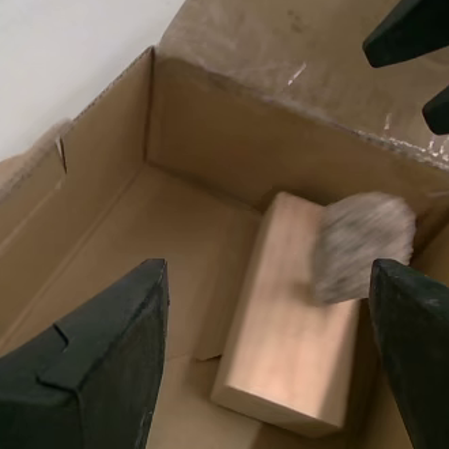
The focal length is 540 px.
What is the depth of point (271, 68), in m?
0.289
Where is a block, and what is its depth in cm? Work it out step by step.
Pixel: (283, 376)
Endpoints: (240, 298), (355, 331)
Apparent size = √((355 − 240)² + (331 − 298)²) = 120 px
True size ≈ 6.4 cm
Depth = focal length × true size / apparent size = 540 × 6.4 / 120 = 28.8 cm
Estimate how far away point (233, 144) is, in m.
0.333
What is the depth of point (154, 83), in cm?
32.4
